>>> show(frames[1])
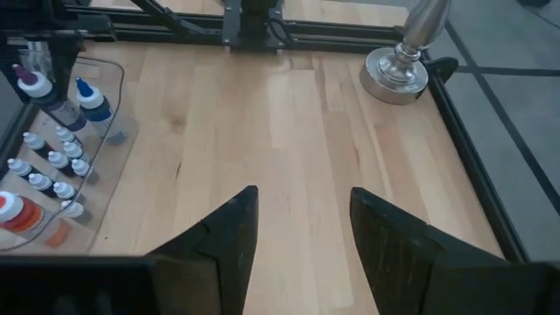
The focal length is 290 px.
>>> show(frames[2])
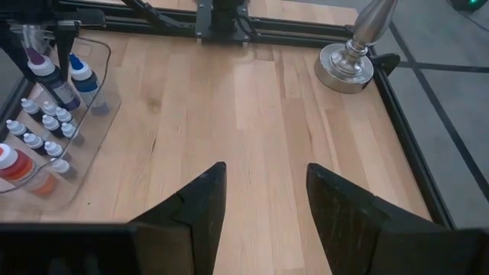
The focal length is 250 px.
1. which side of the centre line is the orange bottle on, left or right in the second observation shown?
left
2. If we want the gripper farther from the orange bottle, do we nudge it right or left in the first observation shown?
right
